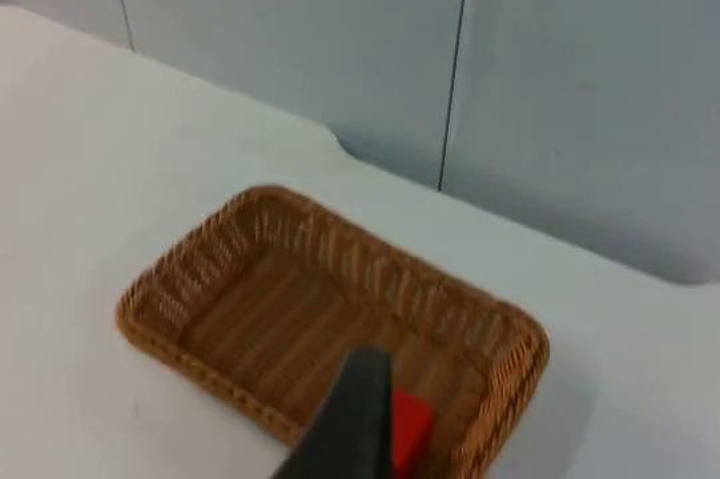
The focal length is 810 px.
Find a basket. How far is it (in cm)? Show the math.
Position in the image: (254, 308)
Edge pixels: (166, 252), (508, 432)
Apparent size = √((508 - 166)² + (432 - 252)²) = 386 px
Actual size ≈ 30.0 cm
Depth = focal length · actual size / apparent size = 810 · 30.0 / 386 = 63.0 cm
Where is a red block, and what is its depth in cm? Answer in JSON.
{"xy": [411, 414], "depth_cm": 55.4}
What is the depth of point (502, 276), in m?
0.736
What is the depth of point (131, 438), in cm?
60.7
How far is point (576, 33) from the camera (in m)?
0.660
